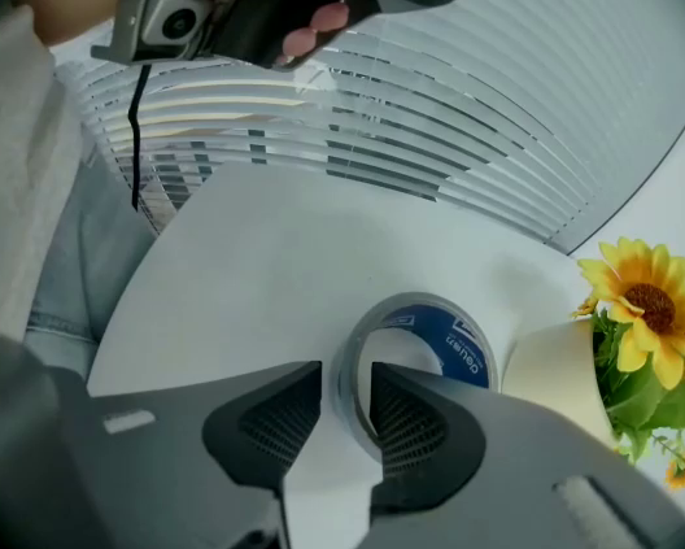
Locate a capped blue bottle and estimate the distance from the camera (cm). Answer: I'd need a view that shows the capped blue bottle, and this one doesn't.
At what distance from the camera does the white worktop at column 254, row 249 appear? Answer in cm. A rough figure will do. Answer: Measured from the camera, the white worktop at column 254, row 249 is 16 cm away.
